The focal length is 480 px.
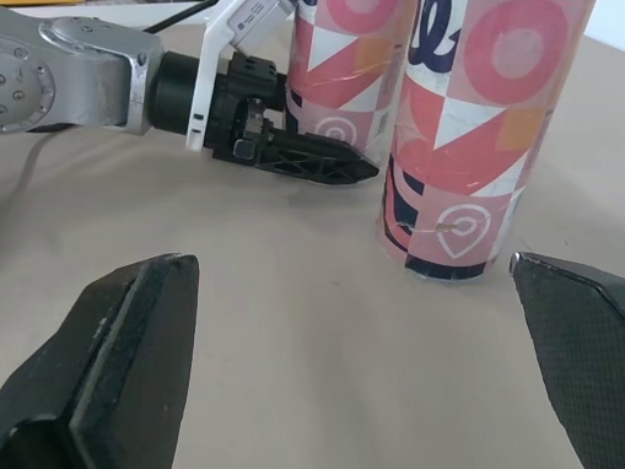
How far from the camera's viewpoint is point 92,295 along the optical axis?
7.1 cm

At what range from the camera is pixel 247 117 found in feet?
0.915

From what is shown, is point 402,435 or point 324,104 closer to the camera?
point 402,435

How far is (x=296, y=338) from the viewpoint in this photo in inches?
8.46

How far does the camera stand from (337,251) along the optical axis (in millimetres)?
263

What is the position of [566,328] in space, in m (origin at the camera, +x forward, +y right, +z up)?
(0.083, 0.044, -0.016)

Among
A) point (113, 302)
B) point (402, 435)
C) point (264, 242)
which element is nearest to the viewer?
point (113, 302)

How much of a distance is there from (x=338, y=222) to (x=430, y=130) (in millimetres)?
93

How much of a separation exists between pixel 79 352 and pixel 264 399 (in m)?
0.139

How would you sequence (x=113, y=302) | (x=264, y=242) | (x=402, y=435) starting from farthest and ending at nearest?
(x=264, y=242) → (x=402, y=435) → (x=113, y=302)

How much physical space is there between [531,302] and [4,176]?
323 mm

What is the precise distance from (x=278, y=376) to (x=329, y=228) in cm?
10.3

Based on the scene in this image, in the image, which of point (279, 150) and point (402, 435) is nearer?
point (402, 435)

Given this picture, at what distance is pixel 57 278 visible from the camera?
0.792 feet

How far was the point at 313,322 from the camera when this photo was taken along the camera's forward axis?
0.731 ft

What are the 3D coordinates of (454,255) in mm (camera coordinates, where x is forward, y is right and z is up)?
(234, 69, -10)

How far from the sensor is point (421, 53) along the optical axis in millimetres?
194

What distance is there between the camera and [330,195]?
30.3 cm

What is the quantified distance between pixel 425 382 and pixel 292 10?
20.6 cm

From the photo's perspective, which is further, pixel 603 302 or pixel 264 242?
pixel 264 242

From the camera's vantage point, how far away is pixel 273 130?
286 mm

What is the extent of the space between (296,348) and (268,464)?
52 millimetres

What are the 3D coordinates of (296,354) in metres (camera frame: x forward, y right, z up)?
(0.208, -0.007, -0.051)
